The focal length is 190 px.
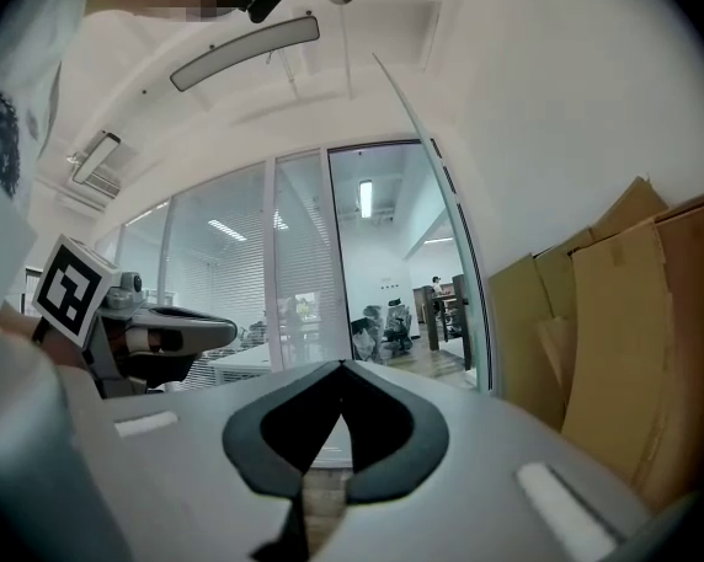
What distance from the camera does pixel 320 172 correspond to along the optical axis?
118.2 centimetres

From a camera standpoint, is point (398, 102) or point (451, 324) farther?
point (451, 324)

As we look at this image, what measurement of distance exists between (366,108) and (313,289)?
1586 millimetres

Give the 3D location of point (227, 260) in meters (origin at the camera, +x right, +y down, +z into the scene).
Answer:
(-0.858, -0.136, 1.122)

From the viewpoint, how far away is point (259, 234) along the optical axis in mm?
1135

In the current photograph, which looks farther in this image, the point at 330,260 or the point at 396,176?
the point at 396,176

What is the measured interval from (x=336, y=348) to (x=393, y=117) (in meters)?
1.816

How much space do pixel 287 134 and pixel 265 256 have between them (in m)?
1.065

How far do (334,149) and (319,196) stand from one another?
43.2cm

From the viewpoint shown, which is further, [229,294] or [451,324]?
[451,324]

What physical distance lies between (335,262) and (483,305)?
952 mm

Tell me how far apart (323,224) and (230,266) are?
68.9 centimetres

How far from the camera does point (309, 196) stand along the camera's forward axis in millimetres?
1164

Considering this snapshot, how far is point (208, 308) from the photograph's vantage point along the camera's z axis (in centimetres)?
108.6

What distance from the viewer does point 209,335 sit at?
0.149 metres

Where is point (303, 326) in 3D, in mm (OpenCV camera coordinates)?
(-287, 272, 1066)

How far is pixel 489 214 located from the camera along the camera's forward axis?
107.7 centimetres

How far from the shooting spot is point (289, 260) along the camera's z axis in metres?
1.115

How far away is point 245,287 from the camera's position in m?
1.093

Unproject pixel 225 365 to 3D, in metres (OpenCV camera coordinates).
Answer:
(-0.831, 0.576, 1.037)

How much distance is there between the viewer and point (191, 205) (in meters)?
1.205
